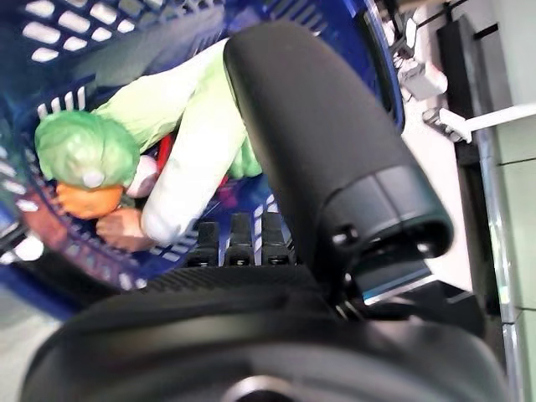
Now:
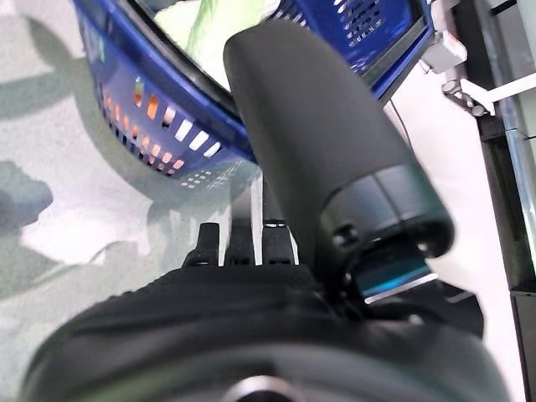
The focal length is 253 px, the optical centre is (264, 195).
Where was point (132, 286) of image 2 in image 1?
hidden
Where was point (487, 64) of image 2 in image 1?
[467, 90]
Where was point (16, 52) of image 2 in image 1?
out of view
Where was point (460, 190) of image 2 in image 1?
hidden
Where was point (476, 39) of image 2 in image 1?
[458, 65]
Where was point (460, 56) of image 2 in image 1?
[441, 87]
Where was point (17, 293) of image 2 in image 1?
out of view
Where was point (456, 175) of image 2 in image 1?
hidden
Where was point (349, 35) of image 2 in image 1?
hidden
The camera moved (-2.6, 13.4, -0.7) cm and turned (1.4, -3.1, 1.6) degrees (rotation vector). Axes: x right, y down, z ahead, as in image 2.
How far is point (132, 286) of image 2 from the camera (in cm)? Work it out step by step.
Same point in image 1: hidden, so can't triangulate
Estimated depth ≈ 40.6 cm
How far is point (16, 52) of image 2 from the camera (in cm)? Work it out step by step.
Same point in image 1: out of view, so can't triangulate
Estimated depth ≈ 36.2 cm
